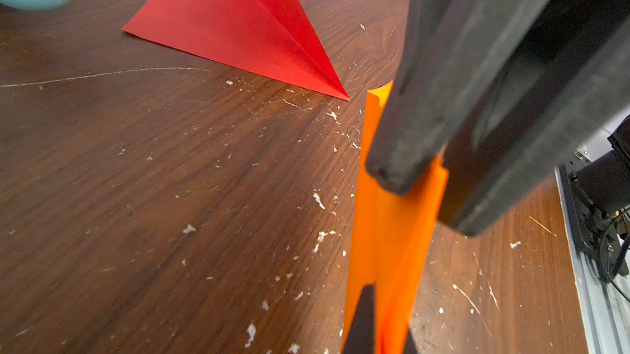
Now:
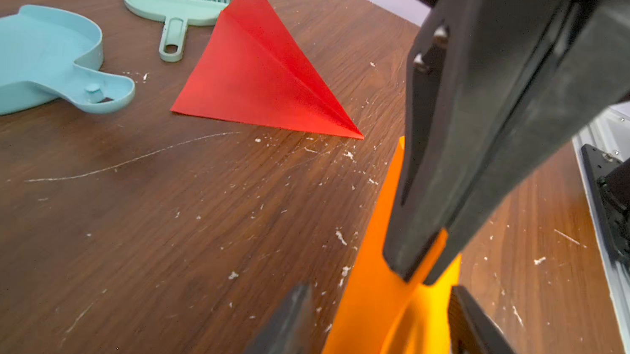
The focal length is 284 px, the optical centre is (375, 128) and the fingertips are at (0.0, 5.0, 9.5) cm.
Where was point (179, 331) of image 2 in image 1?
[114, 287]
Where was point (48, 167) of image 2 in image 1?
out of view
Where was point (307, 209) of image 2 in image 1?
[282, 166]
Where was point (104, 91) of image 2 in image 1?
out of view
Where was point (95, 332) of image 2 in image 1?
out of view
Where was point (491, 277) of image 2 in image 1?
[470, 257]
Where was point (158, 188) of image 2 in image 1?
[99, 117]
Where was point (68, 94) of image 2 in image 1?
out of view
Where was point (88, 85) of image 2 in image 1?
out of view
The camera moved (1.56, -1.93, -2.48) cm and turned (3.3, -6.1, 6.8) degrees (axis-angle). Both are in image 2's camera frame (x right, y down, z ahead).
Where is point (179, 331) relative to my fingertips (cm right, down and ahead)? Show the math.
Same point in image 1: (114, 287)
Lens distortion: small
With the camera's turn undone = (114, 287) rotated by (-3.3, 6.1, -6.8) degrees = (177, 322)
Disparity in y = 322 − 331 = -9 px, too small to triangulate
Depth ≈ 16.6 cm
Right of the camera ≈ -11.6 cm
Down from the camera ≈ 11.1 cm
Offset = (right, down, depth) − fingertips = (-11.6, 11.1, 16.6) − (0.0, 5.0, 9.5) = (-11.6, 6.1, 7.1) cm
Is that point where the fingertips would close? no
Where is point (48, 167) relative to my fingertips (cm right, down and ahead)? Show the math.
Same point in image 1: out of view, so can't triangulate
Depth ≈ 20.3 cm
Right of the camera ≈ -23.5 cm
Down from the camera ≈ 2.5 cm
Offset = (right, down, depth) − fingertips = (-23.5, 2.5, 20.3) − (0.0, 5.0, 9.5) = (-23.5, -2.5, 10.8) cm
Is that point where the fingertips would close? no
